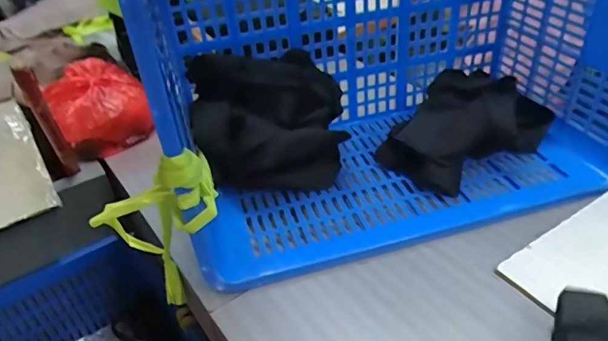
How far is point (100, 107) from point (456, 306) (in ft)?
2.140

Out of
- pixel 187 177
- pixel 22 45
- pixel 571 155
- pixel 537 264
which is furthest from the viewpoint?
pixel 22 45

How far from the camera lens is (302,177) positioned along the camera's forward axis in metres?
0.708

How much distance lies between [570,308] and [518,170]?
280mm

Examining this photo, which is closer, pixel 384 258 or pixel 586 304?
pixel 586 304

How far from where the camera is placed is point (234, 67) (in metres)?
0.689

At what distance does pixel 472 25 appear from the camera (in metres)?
0.796

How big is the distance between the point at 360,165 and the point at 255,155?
19.1cm

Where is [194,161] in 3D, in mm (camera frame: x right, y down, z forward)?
(-111, -9, 464)

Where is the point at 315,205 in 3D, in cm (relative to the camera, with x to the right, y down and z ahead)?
(1.7, 5.1, 67.1)

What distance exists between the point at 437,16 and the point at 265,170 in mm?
399

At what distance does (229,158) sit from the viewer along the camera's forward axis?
0.648m

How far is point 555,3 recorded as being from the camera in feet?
2.262

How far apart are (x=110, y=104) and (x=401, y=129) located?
0.509 metres

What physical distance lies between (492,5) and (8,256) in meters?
0.893

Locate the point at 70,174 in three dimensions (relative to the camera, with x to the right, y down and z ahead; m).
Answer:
(-0.411, 0.006, 0.801)

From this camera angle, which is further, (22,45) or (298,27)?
(22,45)

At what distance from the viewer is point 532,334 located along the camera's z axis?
485 millimetres

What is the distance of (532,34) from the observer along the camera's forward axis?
2.456ft

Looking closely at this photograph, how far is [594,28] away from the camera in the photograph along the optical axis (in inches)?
25.23

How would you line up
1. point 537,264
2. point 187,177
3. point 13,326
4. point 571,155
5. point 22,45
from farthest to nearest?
point 22,45
point 13,326
point 571,155
point 537,264
point 187,177

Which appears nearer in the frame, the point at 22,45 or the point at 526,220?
the point at 526,220

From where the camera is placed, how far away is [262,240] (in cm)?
61.9
